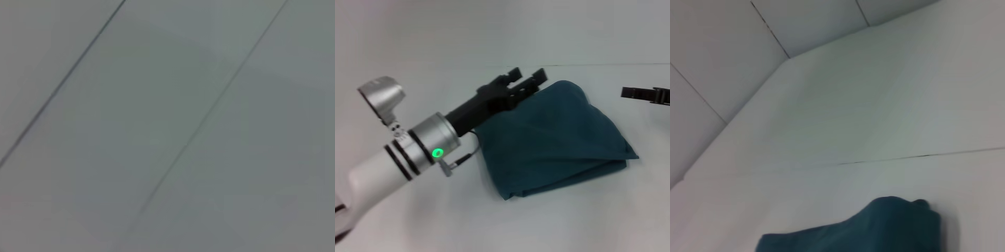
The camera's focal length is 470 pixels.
Kindly provide the distance between the pale panelled wall at <196, 103> and the spot at <89, 165>.
Answer:
10.4 inches
How far is the spot at <216, 151> away from the spot at <174, 26>?
Answer:
13.6 inches
What depth does the camera see the pale panelled wall at <196, 103> at?
Answer:
38.2 inches
please estimate depth for the spot at <111, 151>
Answer:
39.2 inches
Calculate the distance from the spot at <109, 150> to the spot at <111, 151>.
Answer:
0.3 inches
